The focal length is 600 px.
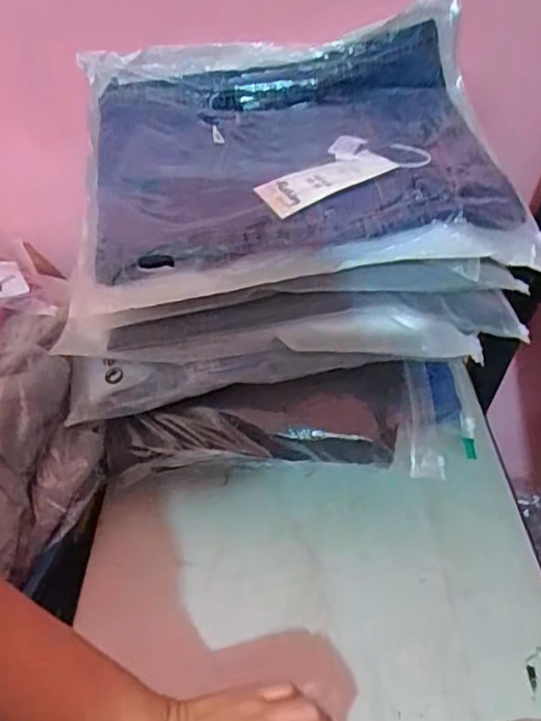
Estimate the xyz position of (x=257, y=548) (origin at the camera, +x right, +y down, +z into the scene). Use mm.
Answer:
(-13, 185, 580)

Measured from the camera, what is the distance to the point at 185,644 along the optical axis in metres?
0.523

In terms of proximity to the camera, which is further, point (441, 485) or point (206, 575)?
point (441, 485)

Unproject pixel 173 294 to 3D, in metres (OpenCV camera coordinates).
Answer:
(-0.076, -0.051, 0.469)

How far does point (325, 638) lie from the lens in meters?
0.529

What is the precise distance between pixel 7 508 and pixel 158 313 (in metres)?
0.211

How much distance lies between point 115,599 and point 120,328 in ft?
0.833

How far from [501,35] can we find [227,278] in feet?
1.208

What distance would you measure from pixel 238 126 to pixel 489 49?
9.95 inches

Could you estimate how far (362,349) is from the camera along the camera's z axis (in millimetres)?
526

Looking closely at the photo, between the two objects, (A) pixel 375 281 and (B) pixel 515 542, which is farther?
(B) pixel 515 542

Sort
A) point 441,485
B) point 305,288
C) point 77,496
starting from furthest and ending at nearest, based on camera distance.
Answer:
point 441,485
point 77,496
point 305,288

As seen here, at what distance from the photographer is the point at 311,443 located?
1.741 feet

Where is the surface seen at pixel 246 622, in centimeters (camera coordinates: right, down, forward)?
(-2.2, 23.8, 53.5)

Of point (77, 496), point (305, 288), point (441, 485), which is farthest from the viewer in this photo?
point (441, 485)

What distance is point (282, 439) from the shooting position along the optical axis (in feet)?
1.753

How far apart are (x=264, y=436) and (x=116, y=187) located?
26.1 cm

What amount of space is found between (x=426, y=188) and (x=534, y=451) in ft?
2.372

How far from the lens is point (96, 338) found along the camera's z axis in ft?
1.681

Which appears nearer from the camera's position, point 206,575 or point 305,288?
point 305,288

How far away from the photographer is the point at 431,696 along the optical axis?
49.8 cm

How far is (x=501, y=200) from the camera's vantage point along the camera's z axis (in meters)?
0.510

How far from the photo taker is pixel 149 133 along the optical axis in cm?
60.8
